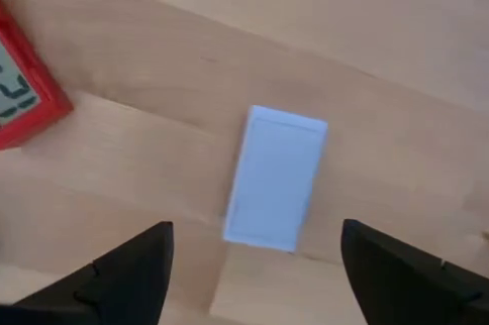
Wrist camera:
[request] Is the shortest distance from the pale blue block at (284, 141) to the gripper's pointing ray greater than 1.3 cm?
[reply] yes
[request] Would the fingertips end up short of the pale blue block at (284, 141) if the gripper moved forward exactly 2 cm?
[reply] yes
